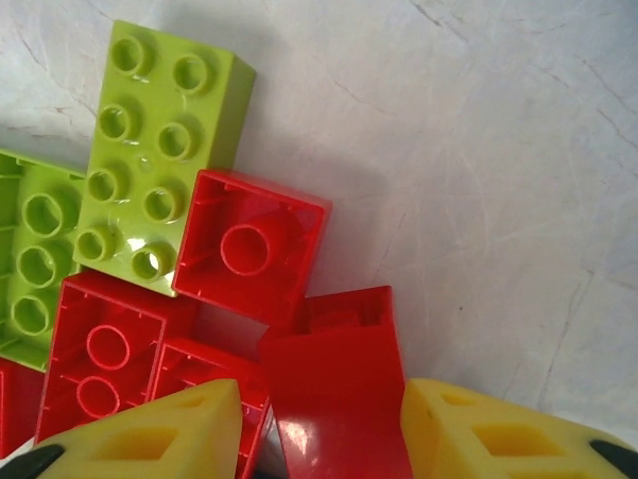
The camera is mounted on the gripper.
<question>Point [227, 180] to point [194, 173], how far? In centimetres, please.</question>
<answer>1.0 centimetres</answer>
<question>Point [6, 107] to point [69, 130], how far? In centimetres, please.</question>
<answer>2.2 centimetres</answer>
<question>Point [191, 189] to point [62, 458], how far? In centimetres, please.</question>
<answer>6.3 centimetres</answer>
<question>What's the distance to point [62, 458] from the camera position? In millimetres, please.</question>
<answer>60 millimetres</answer>
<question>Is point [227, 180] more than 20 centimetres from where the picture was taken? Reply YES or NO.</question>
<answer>NO</answer>
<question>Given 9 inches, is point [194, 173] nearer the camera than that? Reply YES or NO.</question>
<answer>YES</answer>
